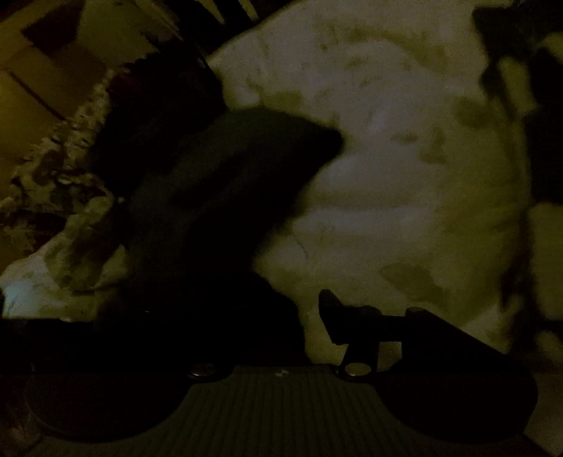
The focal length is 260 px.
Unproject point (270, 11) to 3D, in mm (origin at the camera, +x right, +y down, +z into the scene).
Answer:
(-59, -1332, 1151)

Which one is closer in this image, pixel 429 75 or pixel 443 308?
pixel 443 308

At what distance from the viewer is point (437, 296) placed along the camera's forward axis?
14.2 centimetres

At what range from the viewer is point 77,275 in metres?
0.282

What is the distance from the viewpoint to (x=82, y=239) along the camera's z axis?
293 millimetres

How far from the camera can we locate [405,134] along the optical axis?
0.637ft

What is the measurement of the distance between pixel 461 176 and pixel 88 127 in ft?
2.018

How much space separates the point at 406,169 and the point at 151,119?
0.407 metres

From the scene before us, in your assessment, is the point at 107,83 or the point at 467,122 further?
the point at 107,83

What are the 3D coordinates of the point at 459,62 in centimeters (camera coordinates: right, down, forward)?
(19.9, -19.1, 19.3)

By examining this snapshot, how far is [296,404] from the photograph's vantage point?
4.7 centimetres

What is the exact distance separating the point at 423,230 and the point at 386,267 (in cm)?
3.8

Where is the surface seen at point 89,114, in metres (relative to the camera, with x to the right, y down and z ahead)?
(-0.408, -0.258, 0.411)

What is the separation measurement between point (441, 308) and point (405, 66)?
0.266m

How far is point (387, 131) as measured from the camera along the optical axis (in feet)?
0.675

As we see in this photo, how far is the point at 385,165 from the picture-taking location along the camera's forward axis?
0.196m

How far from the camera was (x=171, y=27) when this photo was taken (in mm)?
1251

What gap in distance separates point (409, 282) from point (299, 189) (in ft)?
0.419

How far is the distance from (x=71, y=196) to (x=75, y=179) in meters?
0.035

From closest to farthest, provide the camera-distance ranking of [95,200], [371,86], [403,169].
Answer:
1. [403,169]
2. [371,86]
3. [95,200]

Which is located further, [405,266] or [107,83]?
[107,83]

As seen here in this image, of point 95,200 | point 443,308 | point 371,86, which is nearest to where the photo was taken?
point 443,308

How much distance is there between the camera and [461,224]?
0.489 ft
